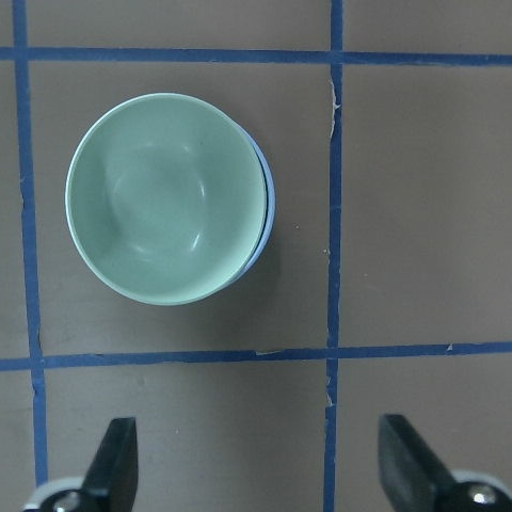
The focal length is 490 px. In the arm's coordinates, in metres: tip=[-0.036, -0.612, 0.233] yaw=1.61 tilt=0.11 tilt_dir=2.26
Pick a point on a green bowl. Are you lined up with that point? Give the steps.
Green bowl: pixel (165, 192)
Where the gripper would land: (208, 315)
Offset right in the picture: about -0.032 m
Offset up in the picture: about 0.098 m
Picture right, in the arm's axes = (cos(yaw), sin(yaw)) = (cos(1.61), sin(1.61)) = (-0.039, 0.999)
Picture up, in the arm's axes = (-sin(yaw), cos(yaw)) = (-0.999, -0.039)
Move = offset right * picture right + offset up * picture up = -0.032 * (-0.039, 0.999) + 0.098 * (-0.999, -0.039) = (-0.097, -0.036) m
Target = tip + move = (-0.036, -0.612) + (-0.097, -0.036) = (-0.133, -0.648) m
Distance to move = sqrt((-0.097)^2 + (-0.036)^2) = 0.103 m
Lined up (within 0.02 m)? 0.103 >= 0.02, so no
